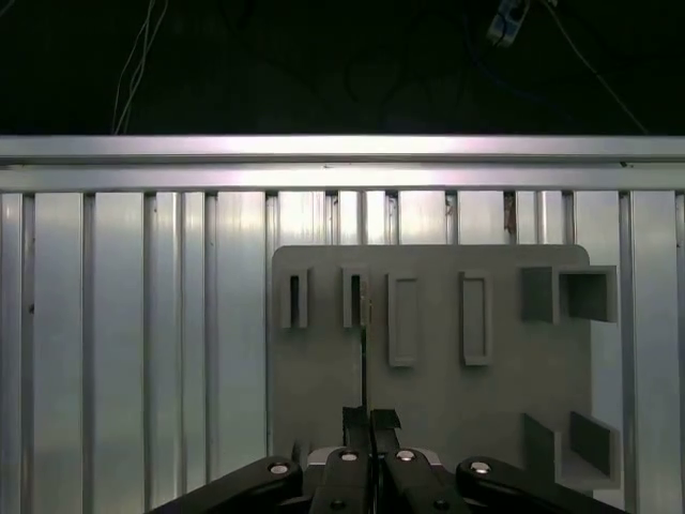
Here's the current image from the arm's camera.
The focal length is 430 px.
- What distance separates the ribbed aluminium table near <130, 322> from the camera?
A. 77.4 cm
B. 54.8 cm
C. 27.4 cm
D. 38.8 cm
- C
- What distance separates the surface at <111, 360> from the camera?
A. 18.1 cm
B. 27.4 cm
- B
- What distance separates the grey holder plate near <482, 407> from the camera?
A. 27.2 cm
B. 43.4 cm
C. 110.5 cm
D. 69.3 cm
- A
